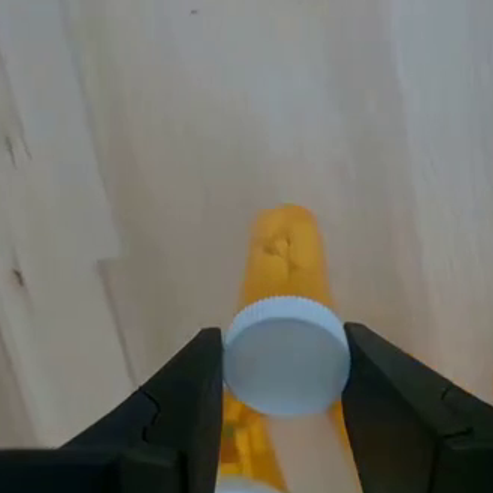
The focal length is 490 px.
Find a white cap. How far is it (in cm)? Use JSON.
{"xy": [286, 340], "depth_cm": 9.3}
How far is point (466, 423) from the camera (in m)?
0.06
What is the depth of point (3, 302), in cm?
32.6
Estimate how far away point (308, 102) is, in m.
0.17
